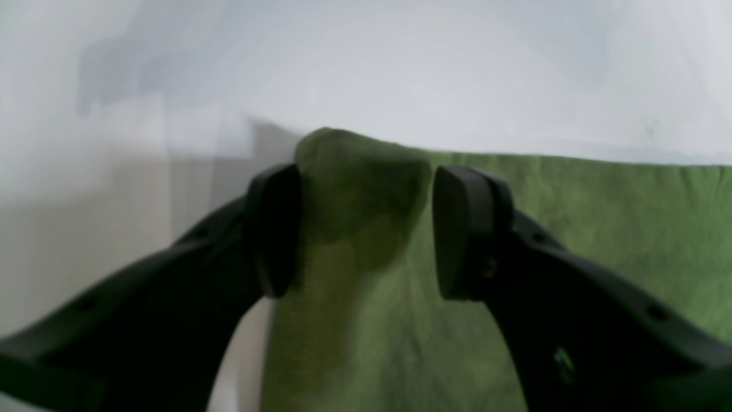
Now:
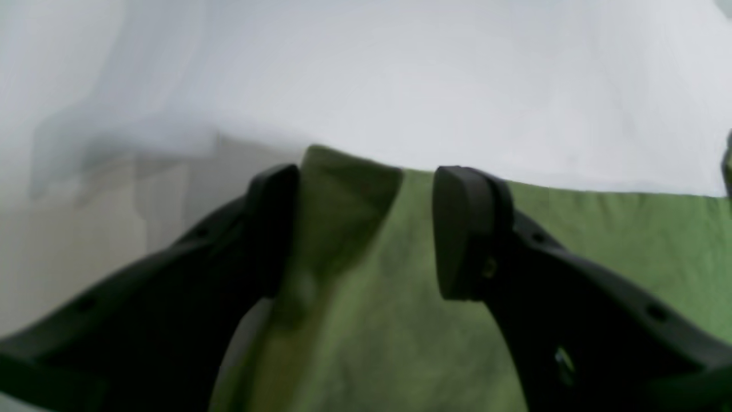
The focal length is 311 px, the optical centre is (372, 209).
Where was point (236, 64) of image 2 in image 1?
[296, 84]
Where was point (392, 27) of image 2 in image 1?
[435, 29]
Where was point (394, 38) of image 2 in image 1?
[438, 39]
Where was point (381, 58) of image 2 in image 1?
[426, 61]
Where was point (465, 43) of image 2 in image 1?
[510, 35]
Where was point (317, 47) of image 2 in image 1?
[366, 59]
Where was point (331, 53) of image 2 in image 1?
[379, 62]
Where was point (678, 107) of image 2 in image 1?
out of view
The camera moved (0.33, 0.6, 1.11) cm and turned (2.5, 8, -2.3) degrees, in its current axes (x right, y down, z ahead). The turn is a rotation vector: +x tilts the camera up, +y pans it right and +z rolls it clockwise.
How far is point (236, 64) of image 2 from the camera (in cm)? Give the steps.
Match in image 1: (296, 84)
Lens distortion: small
With the camera's turn undone = (296, 84) rotated by (-2.5, -8, 2.3) degrees = (255, 91)
Parallax in y = 91 - 64 = 27 px
Pixels from centre = 91 - 209 = -118 px
Depth = (focal length * move down - pixels from centre * move ahead) / parallax = (311 * 0.6 - (-118) * 1.11) / 27 = (186.6 - (-130.98)) / 27 = 317.58 / 27 = 11.8 cm
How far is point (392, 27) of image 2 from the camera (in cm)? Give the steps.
Match in image 1: (435, 29)
Lens distortion: small
With the camera's turn undone = (435, 29) rotated by (-2.5, -8, 2.3) degrees = (396, 52)
Parallax in y = 52 - 27 = 25 px
Pixels from centre = 52 - 209 = -157 px
Depth = (focal length * move down - pixels from centre * move ahead) / parallax = (311 * 0.6 - (-157) * 1.11) / 25 = (186.6 - (-174.27)) / 25 = 360.87 / 25 = 14.4 cm
